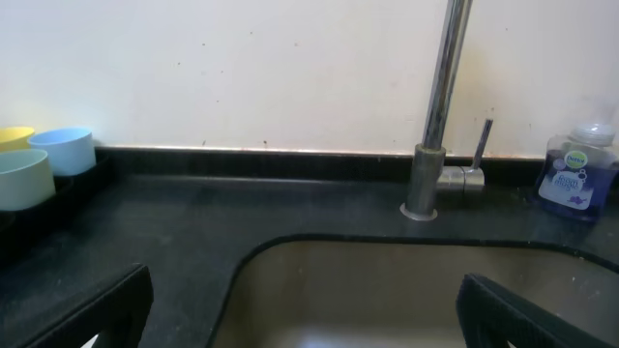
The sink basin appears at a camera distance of 379 mm.
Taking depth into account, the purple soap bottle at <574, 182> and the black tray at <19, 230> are 659 mm apart.
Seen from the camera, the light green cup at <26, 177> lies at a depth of 359 mm.
